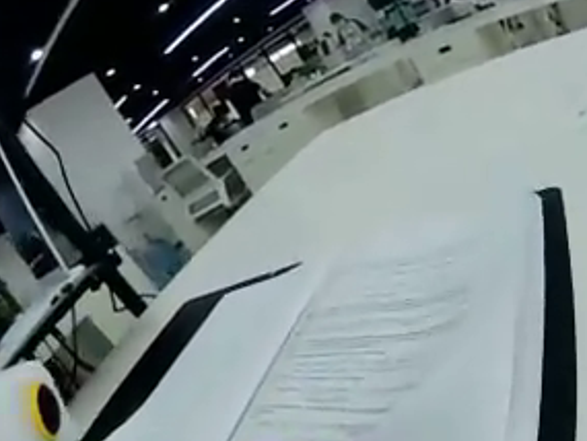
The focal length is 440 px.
(1) hey which is further back, the spot at pixel x=134, y=248 or the pages at x=408, y=345
Solution: spot at pixel x=134, y=248
(2) checking depth order, the spot at pixel x=260, y=143 or the spot at pixel x=93, y=336 nearer the camera?
Solution: spot at pixel x=93, y=336
(3) Q: distance between the pages at x=408, y=345 and the spot at pixel x=93, y=336, in m? Round it. Just the number.
Solution: 1.9
